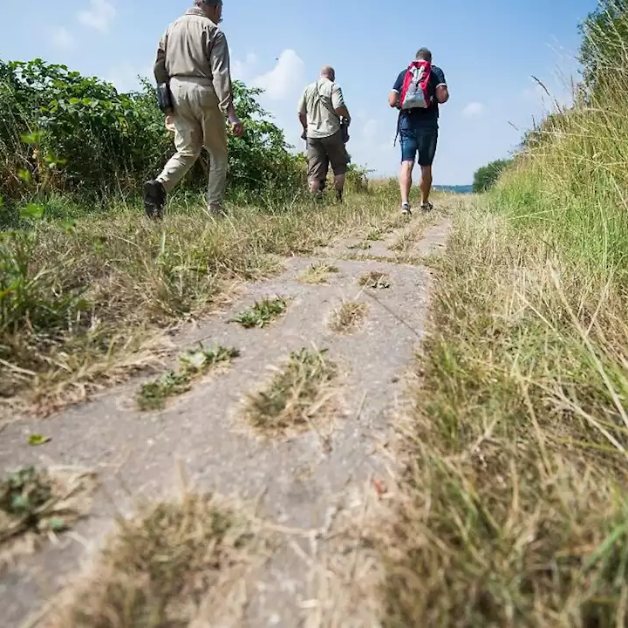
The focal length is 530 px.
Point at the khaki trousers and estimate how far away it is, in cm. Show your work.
Position in the image: (197, 135)
Edge pixels: (192, 78), (208, 206)
Span in pixels = √((208 − 192)² + (206 − 78)²) = 129 px
True span ≈ 103.4 cm
Depth = focal length × true span / span in pixels = 530 × 103.4 / 129 = 424.8 cm
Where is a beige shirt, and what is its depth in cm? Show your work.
Position in the image: (195, 55)
Edge pixels: (171, 23), (233, 102)
Span in pixels = √((233 − 171)² + (102 − 23)²) = 100 px
True span ≈ 77.4 cm
Depth = focal length × true span / span in pixels = 530 × 77.4 / 100 = 410.2 cm
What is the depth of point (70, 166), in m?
5.411
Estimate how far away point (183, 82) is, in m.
4.139
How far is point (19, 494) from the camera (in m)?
1.502
